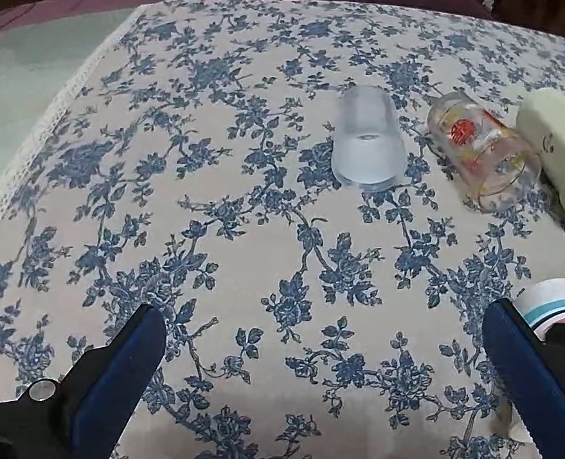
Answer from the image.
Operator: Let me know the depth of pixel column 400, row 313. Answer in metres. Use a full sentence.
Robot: The distance between the lens and pixel column 400, row 313 is 0.246 m.
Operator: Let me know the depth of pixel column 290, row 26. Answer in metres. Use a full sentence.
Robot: The distance between the lens and pixel column 290, row 26 is 0.543 m.
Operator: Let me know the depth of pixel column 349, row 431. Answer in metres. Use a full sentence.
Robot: The distance between the lens and pixel column 349, row 431 is 0.198 m.
